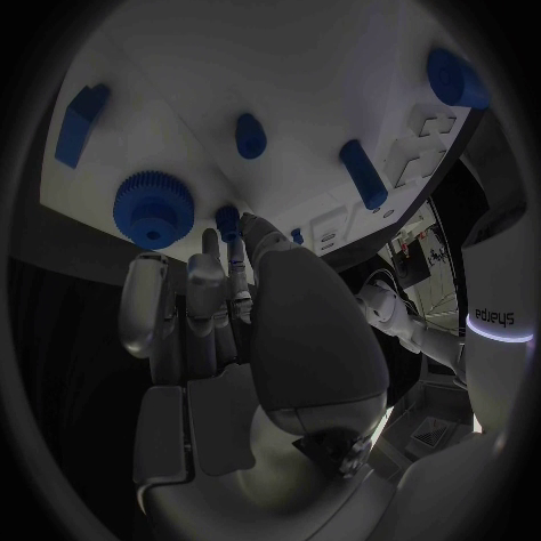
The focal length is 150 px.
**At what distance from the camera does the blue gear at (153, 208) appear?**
78 mm

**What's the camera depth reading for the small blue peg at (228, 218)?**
126 mm

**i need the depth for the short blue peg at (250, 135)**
53 mm

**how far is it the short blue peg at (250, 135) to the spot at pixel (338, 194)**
135 mm

